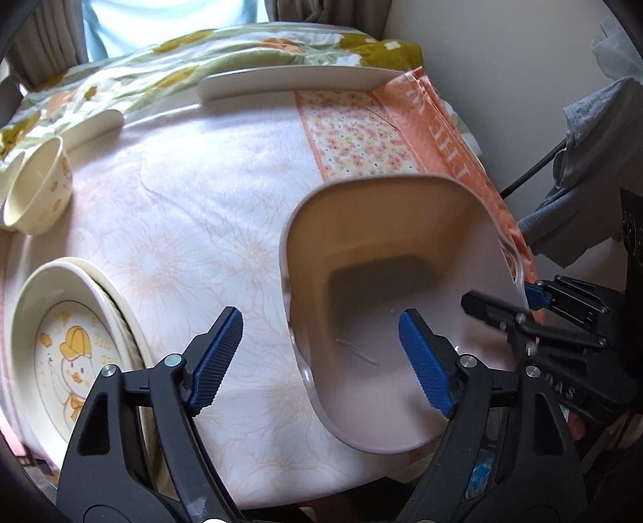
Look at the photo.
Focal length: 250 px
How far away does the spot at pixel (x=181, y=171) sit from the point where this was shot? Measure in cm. 19.1
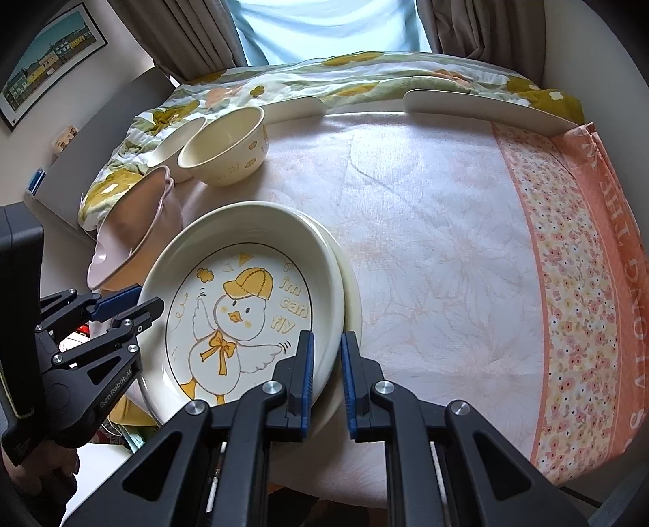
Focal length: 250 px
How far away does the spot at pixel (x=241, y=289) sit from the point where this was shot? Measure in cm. 15.0
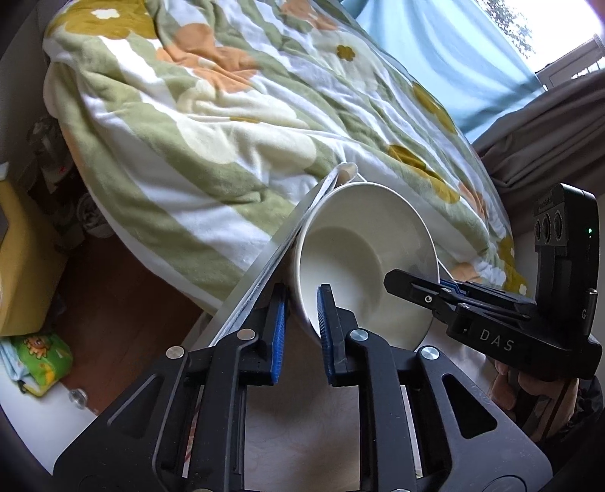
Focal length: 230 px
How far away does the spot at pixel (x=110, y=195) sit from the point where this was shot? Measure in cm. 25.5
